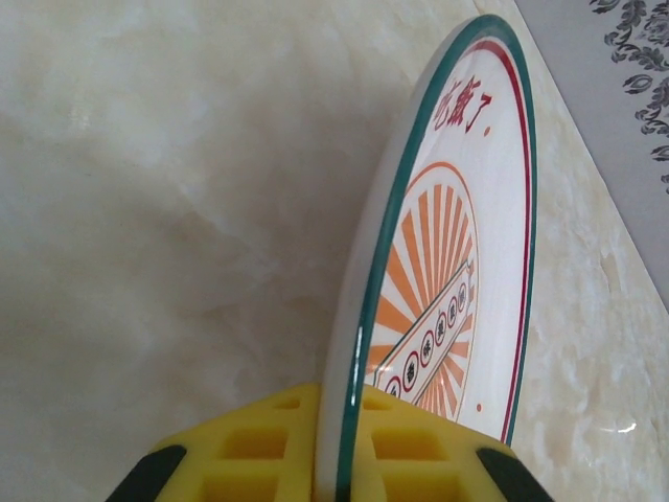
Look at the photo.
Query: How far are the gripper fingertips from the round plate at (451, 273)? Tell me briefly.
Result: The gap from the gripper tips to the round plate at (451, 273) is around 7.9 centimeters.
